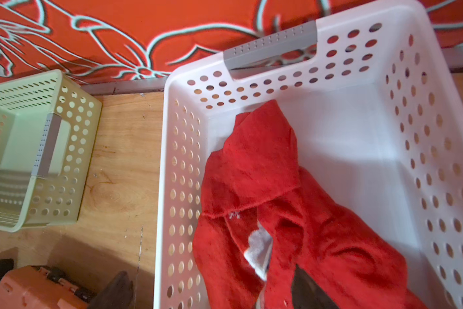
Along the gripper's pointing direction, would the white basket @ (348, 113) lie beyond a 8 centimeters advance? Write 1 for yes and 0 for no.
1

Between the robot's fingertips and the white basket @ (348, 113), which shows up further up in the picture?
the white basket @ (348, 113)

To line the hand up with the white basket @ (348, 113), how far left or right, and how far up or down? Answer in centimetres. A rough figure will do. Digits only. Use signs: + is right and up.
(14, 2)

